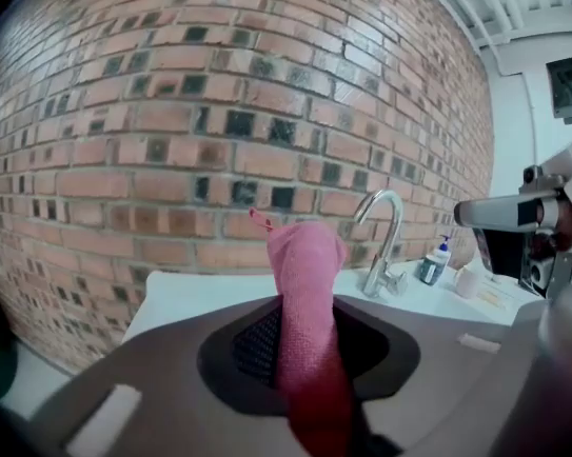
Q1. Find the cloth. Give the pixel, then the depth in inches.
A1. <306, 270>, 3.8 in

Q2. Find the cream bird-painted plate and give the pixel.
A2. The camera can't see the cream bird-painted plate from here.

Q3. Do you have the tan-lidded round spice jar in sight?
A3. no

